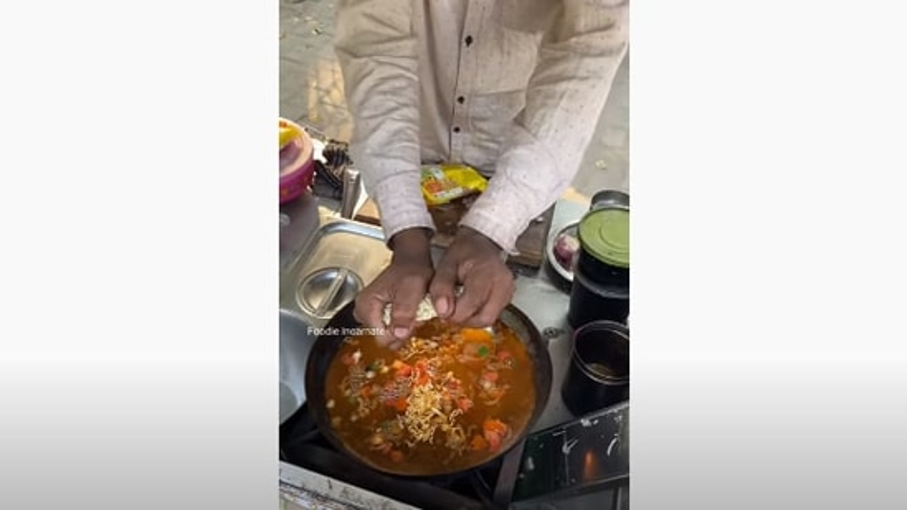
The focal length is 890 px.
(1) How far away does the cooking pot sit from the point where this was shot?
Solution: 1.38 m.
(2) the depth at the red plastic container @ <296, 165>?
Solution: 1.44 m.
(3) For this image, determine the depth of pixel <479, 114>.
Solution: 1.72 m.
(4) Let me know the depth of the jar with green lid.
Solution: 1.34 m.
(5) What's the distance from my viewpoint to the yellow packet @ <450, 182>?
Solution: 1.53 m.
(6) Estimate the camera's range to pixel <291, 101>.
Solution: 1.41 m.
(7) Estimate the distance that separates the yellow packet @ <450, 182> and the jar with green lid @ <605, 246>.
Solution: 0.32 m.
(8) Tell me the distance from the camera to pixel <509, 33>.
Solution: 1.55 m.
